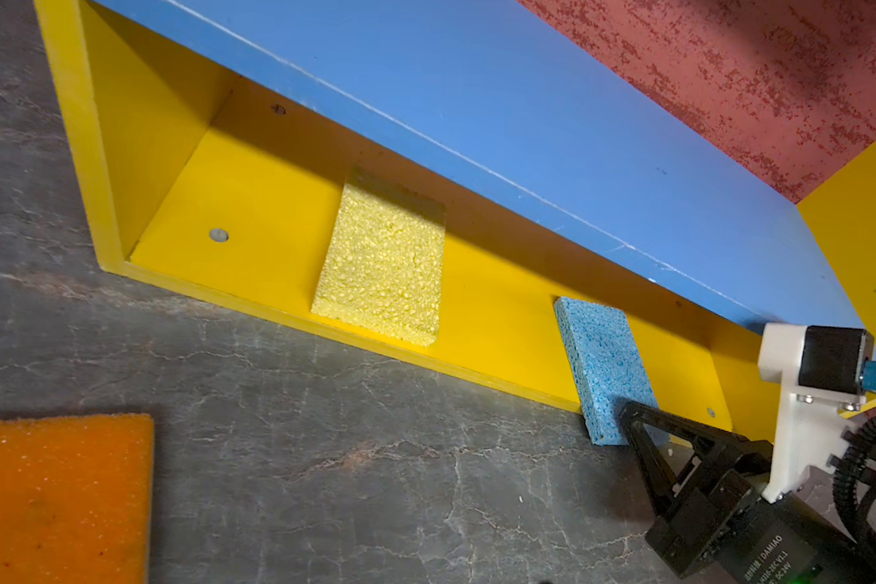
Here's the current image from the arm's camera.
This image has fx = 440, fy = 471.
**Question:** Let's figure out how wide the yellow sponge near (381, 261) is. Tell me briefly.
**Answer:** Roughly 7 centimeters.

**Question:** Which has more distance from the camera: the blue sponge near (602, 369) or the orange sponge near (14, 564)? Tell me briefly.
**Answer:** Probably the blue sponge.

